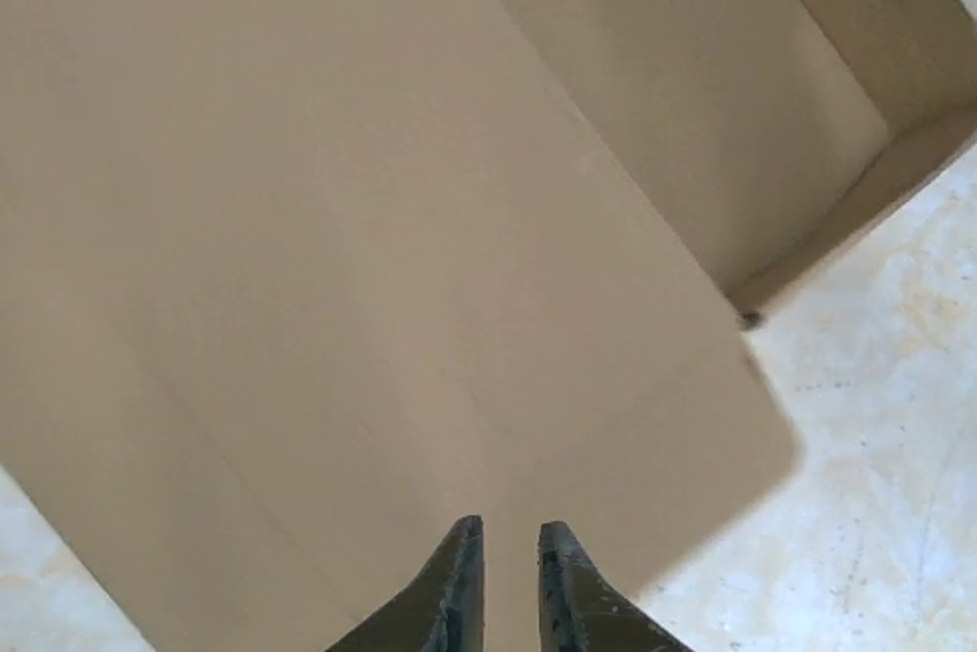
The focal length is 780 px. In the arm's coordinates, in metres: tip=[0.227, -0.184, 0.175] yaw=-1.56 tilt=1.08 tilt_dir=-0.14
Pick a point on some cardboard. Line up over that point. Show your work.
Cardboard: at (270, 260)
Going straight down, the gripper lands at: (415, 567)
Offset right in the picture ≈ -0.059 m
Offset up in the picture ≈ 0.106 m
Picture right, in the arm's axes = (cos(yaw), sin(yaw)) = (cos(-1.56), sin(-1.56)) = (0.011, -1.000)
Picture up, in the arm's axes = (-sin(yaw), cos(yaw)) = (1.000, 0.011)
Move = offset right × picture right + offset up × picture up = -0.059 × (0.011, -1.000) + 0.106 × (1.000, 0.011) = (0.105, 0.060) m
Target = tip + move = (0.227, -0.184) + (0.105, 0.060) = (0.332, -0.124) m
Length of the move = √(0.105² + 0.060²) = 0.121 m
Already lined up (within 0.02 m)? 0.121 ≥ 0.02, so no
